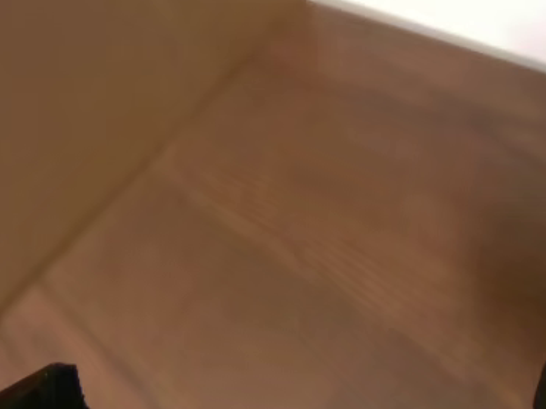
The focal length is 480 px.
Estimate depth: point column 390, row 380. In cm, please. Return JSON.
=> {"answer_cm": 41.1}
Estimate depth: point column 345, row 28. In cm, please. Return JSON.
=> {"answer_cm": 66.2}
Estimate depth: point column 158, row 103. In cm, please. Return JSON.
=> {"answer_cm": 61.0}
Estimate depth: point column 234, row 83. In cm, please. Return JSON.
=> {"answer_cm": 66.7}
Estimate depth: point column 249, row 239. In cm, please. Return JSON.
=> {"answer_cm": 53.0}
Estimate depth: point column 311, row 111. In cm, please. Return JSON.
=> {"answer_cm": 60.2}
